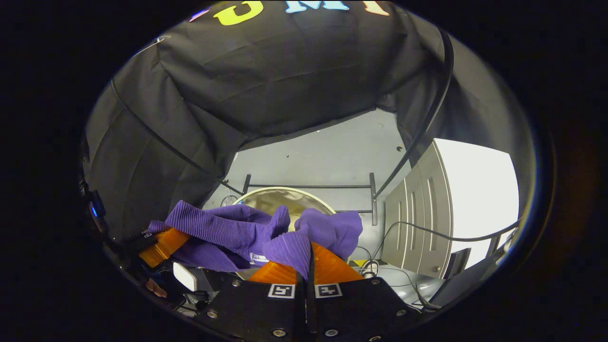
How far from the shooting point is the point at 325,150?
1075 mm

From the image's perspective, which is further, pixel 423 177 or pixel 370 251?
pixel 370 251

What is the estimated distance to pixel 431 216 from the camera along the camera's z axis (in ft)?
0.880

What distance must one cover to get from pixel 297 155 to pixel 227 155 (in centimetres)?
66.6

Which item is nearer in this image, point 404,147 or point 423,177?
point 423,177

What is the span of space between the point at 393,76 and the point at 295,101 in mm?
792

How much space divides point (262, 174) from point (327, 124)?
67.9 cm

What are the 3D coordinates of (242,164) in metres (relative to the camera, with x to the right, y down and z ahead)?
(-0.537, -0.102, 1.242)

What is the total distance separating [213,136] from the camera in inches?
40.21

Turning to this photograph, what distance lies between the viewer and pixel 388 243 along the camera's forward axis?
54.2 centimetres

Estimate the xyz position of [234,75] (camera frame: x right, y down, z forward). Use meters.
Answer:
(-0.432, -0.694, 0.677)

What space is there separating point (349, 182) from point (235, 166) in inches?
38.35

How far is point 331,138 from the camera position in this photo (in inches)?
43.66

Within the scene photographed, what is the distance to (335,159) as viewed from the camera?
40.01 inches

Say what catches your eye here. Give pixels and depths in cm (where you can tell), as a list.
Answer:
- black rack base bar (308, 186): 96.9 cm
- purple ribbed garment (223, 232)
- white cabinet (446, 199)
- round pale-rimmed laundry hamper (280, 194)

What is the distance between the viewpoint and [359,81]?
84.7cm

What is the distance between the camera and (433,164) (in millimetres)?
282

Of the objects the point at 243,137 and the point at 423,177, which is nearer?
the point at 423,177
